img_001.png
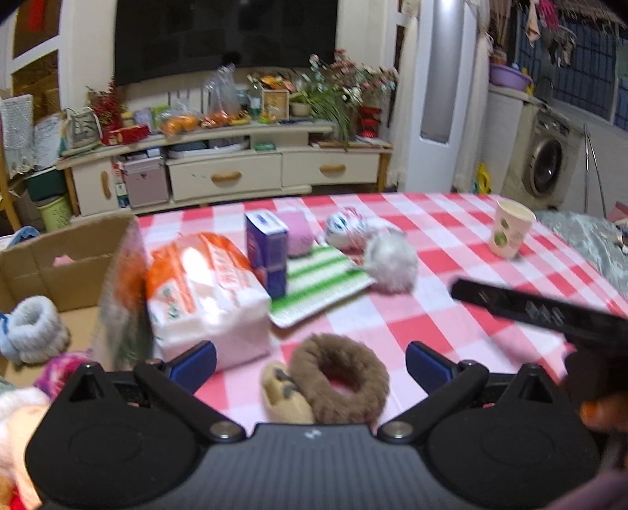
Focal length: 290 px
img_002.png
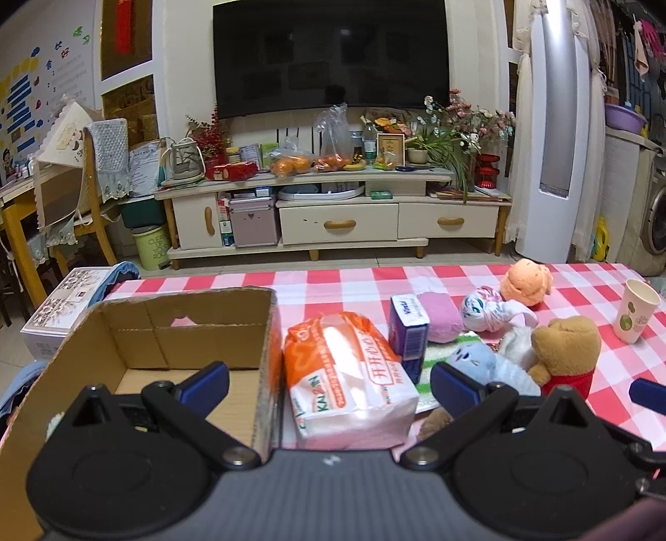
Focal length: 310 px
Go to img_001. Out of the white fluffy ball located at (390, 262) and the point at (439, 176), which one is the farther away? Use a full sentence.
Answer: When the white fluffy ball located at (390, 262) and the point at (439, 176) are compared by camera distance, the farther is the point at (439, 176).
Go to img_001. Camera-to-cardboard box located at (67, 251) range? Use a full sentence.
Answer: Relative to the camera, the cardboard box located at (67, 251) sits at a depth of 22.2 cm.
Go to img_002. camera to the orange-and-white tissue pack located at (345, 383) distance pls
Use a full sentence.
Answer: From the lens, the orange-and-white tissue pack located at (345, 383) is about 21.7 cm away.
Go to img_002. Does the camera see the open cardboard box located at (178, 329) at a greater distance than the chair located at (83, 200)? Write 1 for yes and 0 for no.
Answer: 0
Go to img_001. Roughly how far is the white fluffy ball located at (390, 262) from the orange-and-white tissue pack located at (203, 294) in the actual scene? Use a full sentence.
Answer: Measured point to point, the white fluffy ball located at (390, 262) and the orange-and-white tissue pack located at (203, 294) are 18.7 cm apart.
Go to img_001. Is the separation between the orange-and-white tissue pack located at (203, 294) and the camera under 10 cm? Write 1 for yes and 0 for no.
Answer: 0
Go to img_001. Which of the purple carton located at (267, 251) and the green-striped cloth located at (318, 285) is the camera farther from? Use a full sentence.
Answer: Comparing the purple carton located at (267, 251) with the green-striped cloth located at (318, 285), the object at greater depth is the green-striped cloth.
